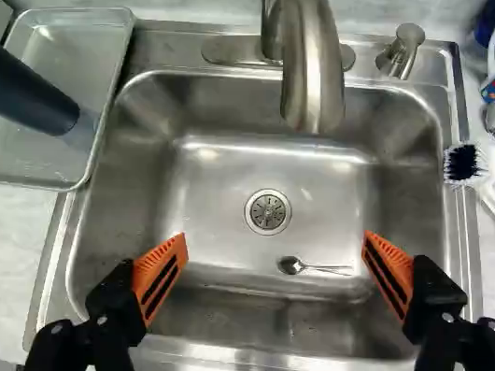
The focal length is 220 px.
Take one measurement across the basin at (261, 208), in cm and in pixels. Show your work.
Real size ≈ 61.5 cm
Edge pixels: (72, 192), (472, 227)
Size in the image = √((472 − 72)² + (227 − 192)²) = 402 px
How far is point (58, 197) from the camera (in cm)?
35.3
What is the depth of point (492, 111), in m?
0.342
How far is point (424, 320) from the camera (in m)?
0.109
